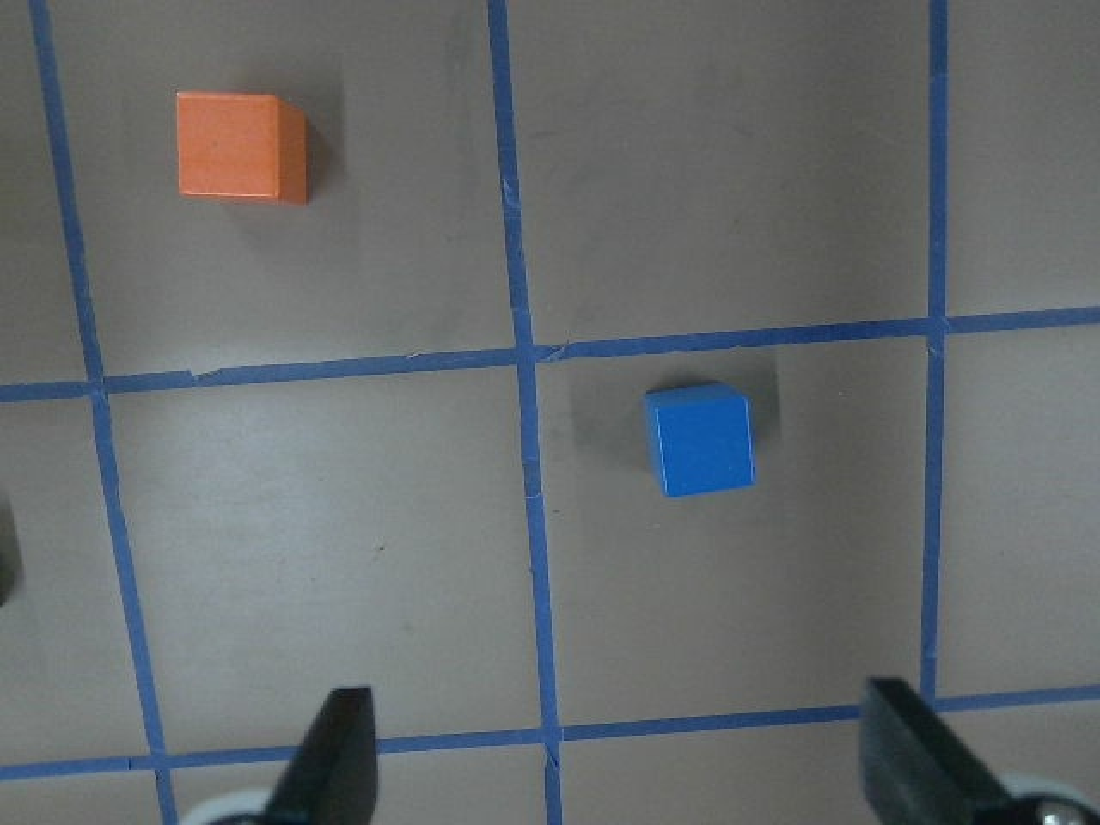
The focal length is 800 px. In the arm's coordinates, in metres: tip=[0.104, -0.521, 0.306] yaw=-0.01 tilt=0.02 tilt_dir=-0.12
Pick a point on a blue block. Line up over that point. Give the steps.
Blue block: pixel (700, 433)
Going straight down, the gripper lands at: (566, 452)
Error right in the picture ≈ 0.068 m
Error up in the picture ≈ 0.017 m
Picture right, in the arm's axes = (cos(yaw), sin(yaw)) = (cos(-0.01), sin(-0.01)) = (1.000, -0.010)
Picture up, in the arm's axes = (-sin(yaw), cos(yaw)) = (0.010, 1.000)
Move = error right × picture right + error up × picture up = 0.068 × (1.000, -0.010) + 0.017 × (0.010, 1.000) = (0.068, 0.016) m
New position = tip + move = (0.104, -0.521) + (0.068, 0.016) = (0.172, -0.505) m
Length of the move = √(0.068² + 0.016²) = 0.070 m
Already lined up (within 0.02 m)? 0.070 ≥ 0.02, so no
